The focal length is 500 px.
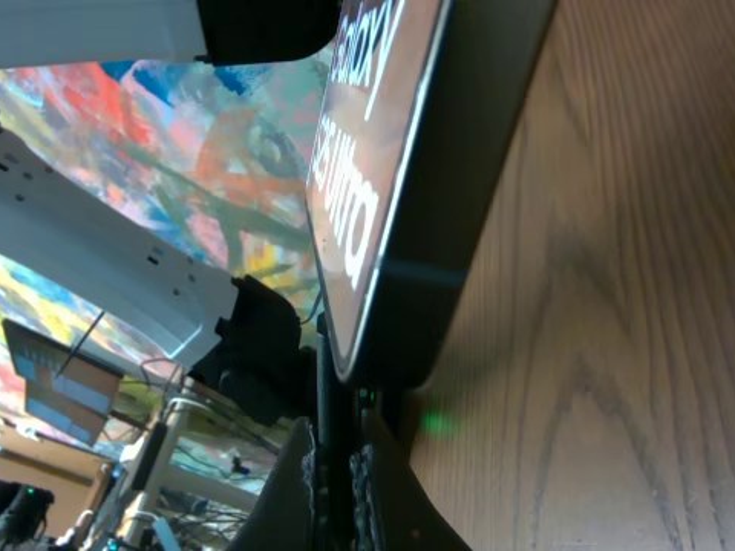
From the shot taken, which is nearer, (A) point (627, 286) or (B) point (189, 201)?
(A) point (627, 286)

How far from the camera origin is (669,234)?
267 millimetres

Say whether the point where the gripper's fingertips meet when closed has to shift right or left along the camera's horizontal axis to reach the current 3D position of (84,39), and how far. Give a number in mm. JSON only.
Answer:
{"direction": "left", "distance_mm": 114}

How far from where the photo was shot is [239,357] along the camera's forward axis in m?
0.352

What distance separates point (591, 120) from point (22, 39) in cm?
35.0

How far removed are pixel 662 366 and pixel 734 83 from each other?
157 millimetres

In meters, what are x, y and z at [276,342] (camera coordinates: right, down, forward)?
(-0.070, 0.050, 0.373)

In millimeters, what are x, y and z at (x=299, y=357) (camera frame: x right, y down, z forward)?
(-54, 64, 385)

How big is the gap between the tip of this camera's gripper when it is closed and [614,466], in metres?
0.194

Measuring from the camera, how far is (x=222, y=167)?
997 mm

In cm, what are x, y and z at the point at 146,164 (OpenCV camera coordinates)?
(-47.2, -23.7, 101.7)

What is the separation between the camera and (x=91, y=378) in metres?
1.449

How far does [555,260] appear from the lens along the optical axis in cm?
33.4

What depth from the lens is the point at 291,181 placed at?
1.002 metres

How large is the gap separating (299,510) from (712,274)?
241 mm

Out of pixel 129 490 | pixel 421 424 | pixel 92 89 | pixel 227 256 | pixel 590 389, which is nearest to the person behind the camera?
pixel 590 389

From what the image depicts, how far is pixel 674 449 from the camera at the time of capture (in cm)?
21.8

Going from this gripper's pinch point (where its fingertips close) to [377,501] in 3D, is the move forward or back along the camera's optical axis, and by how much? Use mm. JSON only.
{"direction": "back", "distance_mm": 32}

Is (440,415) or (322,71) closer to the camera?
(440,415)

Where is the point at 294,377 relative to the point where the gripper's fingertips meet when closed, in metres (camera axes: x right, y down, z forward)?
(-0.047, 0.044, 0.283)

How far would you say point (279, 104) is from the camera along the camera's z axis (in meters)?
0.866

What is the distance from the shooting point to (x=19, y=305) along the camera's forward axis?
1.680 meters

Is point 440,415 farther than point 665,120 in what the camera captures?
Yes

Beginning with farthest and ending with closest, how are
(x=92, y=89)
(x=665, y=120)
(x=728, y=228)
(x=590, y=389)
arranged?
1. (x=92, y=89)
2. (x=665, y=120)
3. (x=590, y=389)
4. (x=728, y=228)

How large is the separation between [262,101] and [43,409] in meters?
1.909

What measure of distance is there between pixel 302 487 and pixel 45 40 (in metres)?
0.232

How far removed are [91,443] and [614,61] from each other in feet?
8.215
